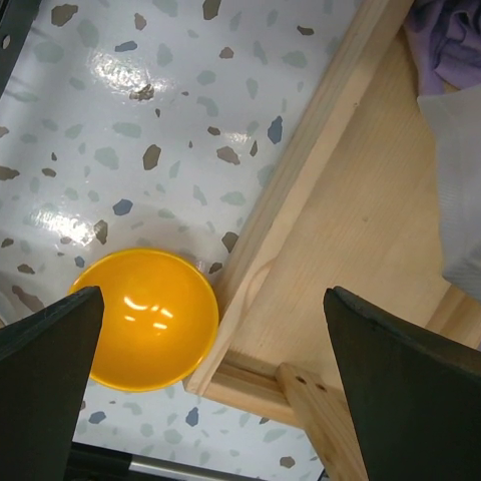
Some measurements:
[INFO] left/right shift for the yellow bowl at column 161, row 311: left by 4.2 centimetres
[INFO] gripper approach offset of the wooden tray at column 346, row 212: 16.3 centimetres
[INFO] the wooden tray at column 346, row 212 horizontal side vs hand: right
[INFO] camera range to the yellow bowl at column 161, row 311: 31.5 centimetres
